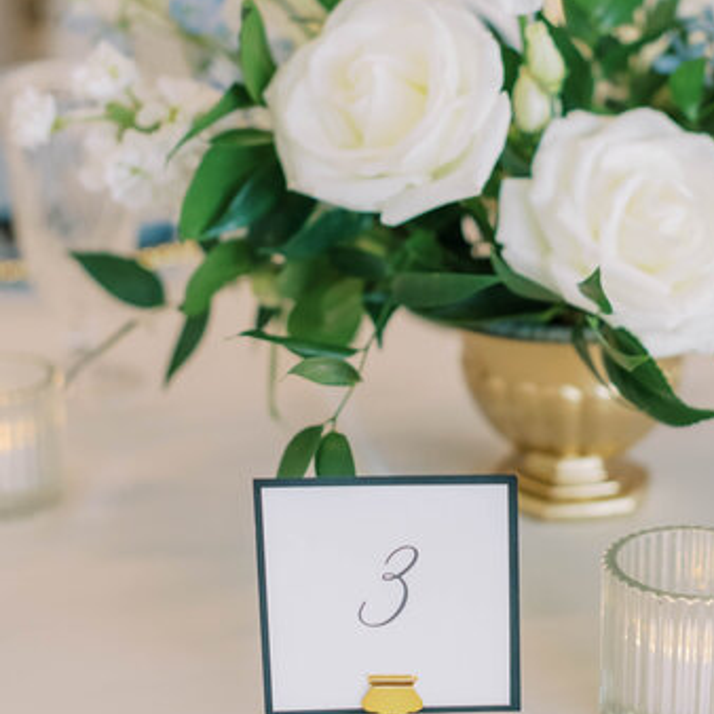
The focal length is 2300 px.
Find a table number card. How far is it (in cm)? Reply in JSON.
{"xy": [389, 590], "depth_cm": 85.4}
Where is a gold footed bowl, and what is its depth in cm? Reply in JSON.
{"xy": [558, 423], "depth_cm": 105.0}
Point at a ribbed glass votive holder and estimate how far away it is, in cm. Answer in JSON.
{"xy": [691, 639], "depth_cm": 86.0}
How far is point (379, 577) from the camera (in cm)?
85.4
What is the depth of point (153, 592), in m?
1.009
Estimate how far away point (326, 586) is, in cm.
85.2
